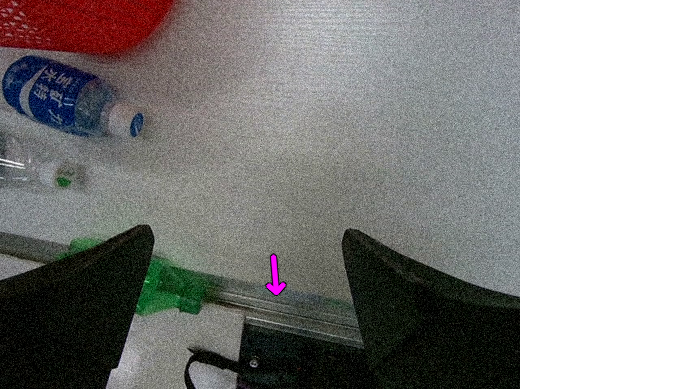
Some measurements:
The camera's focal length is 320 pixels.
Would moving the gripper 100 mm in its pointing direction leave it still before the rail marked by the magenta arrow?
no

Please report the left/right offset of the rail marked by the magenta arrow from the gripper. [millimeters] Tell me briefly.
Roughly 23 mm to the right.

